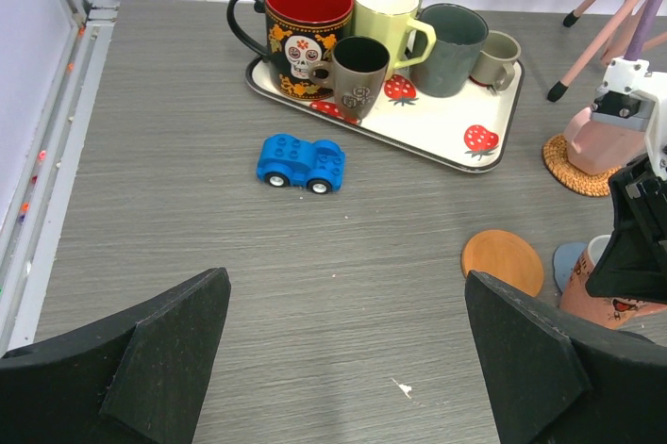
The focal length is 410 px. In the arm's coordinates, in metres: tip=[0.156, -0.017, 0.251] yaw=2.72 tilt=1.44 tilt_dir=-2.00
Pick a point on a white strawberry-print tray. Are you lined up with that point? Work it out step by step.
White strawberry-print tray: pixel (452, 129)
Going straight down, the gripper lands at: (317, 399)
Offset right in the picture ≈ 0.163 m
Offset up in the picture ≈ 0.338 m
Picture right, in the arm's axes = (cos(yaw), sin(yaw)) = (cos(2.72), sin(2.72)) = (-0.912, 0.409)
Picture up, in the arm's axes = (-sin(yaw), cos(yaw)) = (-0.409, -0.912)
Move = offset right × picture right + offset up × picture up = 0.163 × (-0.912, 0.409) + 0.338 × (-0.409, -0.912) = (-0.287, -0.242) m
New position = tip + move = (0.156, -0.017) + (-0.287, -0.242) = (-0.131, -0.259) m
Length of the move = √((-0.287)² + (-0.242)²) = 0.375 m
Lined up (within 0.02 m)? 0.375 ≥ 0.02, so no
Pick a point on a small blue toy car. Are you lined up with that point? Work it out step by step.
Small blue toy car: pixel (302, 164)
Going straight down, the gripper lands at: (317, 399)
Offset right in the picture ≈ -0.029 m
Offset up in the picture ≈ 0.231 m
Picture right, in the arm's axes = (cos(yaw), sin(yaw)) = (cos(2.72), sin(2.72)) = (-0.912, 0.409)
Picture up, in the arm's axes = (-sin(yaw), cos(yaw)) = (-0.409, -0.912)
Move = offset right × picture right + offset up × picture up = -0.029 × (-0.912, 0.409) + 0.231 × (-0.409, -0.912) = (-0.068, -0.223) m
New position = tip + move = (0.156, -0.017) + (-0.068, -0.223) = (0.088, -0.240) m
Length of the move = √((-0.068)² + (-0.223)²) = 0.233 m
Lined up (within 0.02 m)? 0.233 ≥ 0.02, so no
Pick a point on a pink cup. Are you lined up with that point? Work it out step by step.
Pink cup: pixel (608, 311)
Going straight down, the gripper lands at: (317, 399)
Offset right in the picture ≈ 0.254 m
Offset up in the picture ≈ 0.067 m
Picture right, in the arm's axes = (cos(yaw), sin(yaw)) = (cos(2.72), sin(2.72)) = (-0.912, 0.409)
Picture up, in the arm's axes = (-sin(yaw), cos(yaw)) = (-0.409, -0.912)
Move = offset right × picture right + offset up × picture up = 0.254 × (-0.912, 0.409) + 0.067 × (-0.409, -0.912) = (-0.259, 0.043) m
New position = tip + move = (0.156, -0.017) + (-0.259, 0.043) = (-0.103, 0.026) m
Length of the move = √((-0.259)² + 0.043²) = 0.263 m
Lined up (within 0.02 m)? 0.263 ≥ 0.02, so no
